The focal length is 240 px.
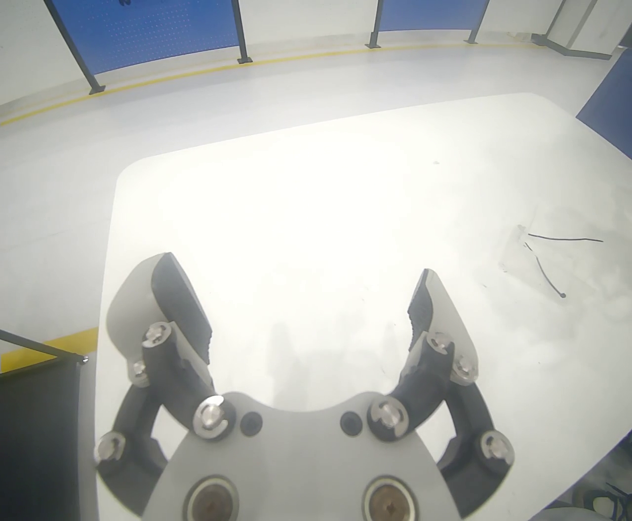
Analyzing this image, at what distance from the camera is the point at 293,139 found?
0.445m

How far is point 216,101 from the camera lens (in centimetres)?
198.9

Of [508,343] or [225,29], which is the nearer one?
[508,343]

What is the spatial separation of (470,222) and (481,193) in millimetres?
72

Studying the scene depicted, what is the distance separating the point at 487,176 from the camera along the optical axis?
0.386 meters

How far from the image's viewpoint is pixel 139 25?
190.7 centimetres

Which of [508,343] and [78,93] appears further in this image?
[78,93]

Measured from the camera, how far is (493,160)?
408 millimetres

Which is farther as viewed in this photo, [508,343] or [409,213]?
[409,213]

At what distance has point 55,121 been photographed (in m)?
1.930

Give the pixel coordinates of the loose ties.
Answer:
[543, 267]

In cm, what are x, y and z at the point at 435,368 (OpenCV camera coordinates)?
(4.0, 3.4, 7.3)

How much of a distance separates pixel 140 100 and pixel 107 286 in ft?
8.545

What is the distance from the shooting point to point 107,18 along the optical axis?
177.7 centimetres

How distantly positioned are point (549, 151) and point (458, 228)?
0.327 m

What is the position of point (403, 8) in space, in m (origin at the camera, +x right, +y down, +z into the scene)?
(1.066, -2.790, 2.378)

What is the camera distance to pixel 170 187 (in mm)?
391

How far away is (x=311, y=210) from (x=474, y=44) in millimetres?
4281
